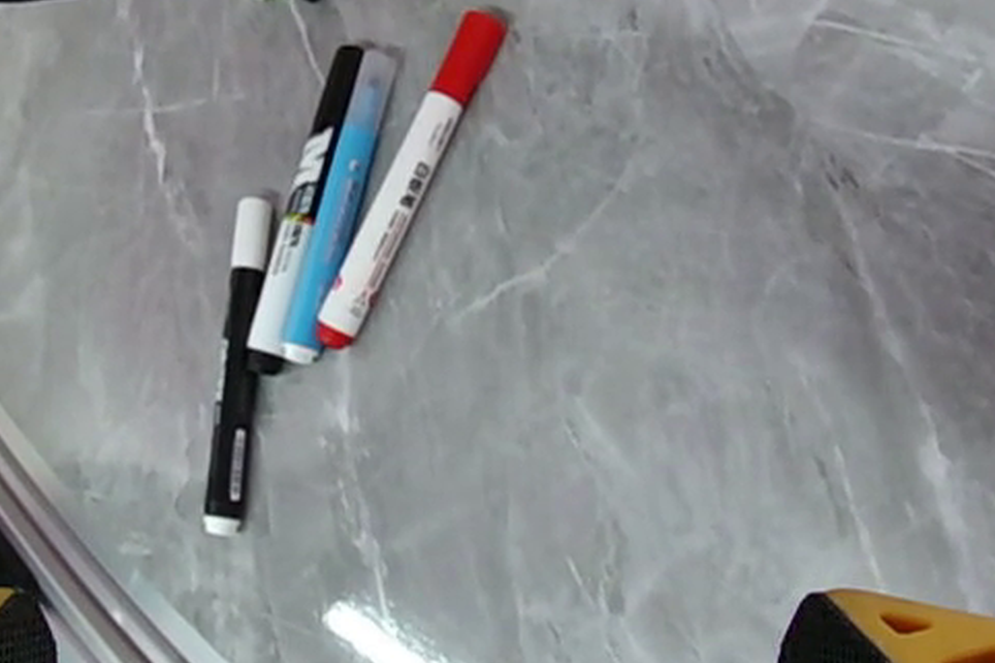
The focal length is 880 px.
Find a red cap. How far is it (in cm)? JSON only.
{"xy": [479, 40], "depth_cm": 34.5}
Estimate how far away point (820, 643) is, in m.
0.082
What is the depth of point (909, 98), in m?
0.262
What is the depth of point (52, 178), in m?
0.486
